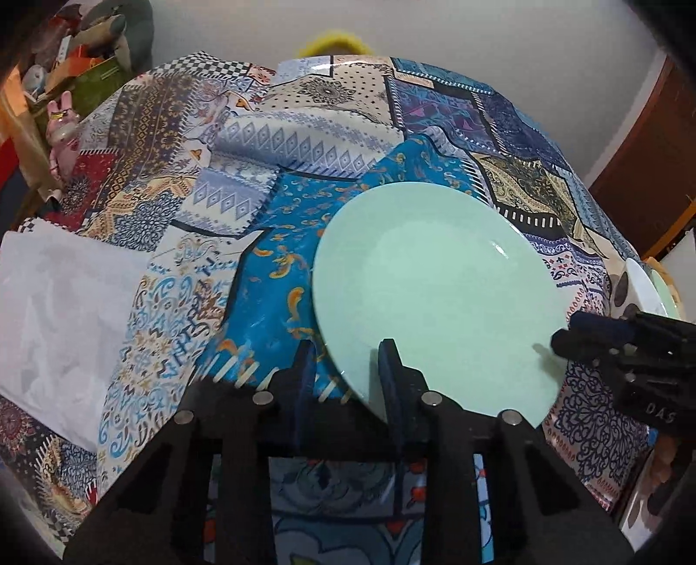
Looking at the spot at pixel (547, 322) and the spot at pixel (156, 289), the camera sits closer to the spot at pixel (547, 322).
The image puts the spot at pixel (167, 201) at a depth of 31.4 centimeters.
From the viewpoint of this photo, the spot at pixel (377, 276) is 14.9 centimeters away.
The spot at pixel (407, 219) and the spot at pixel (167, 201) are 34.4 centimeters apart.
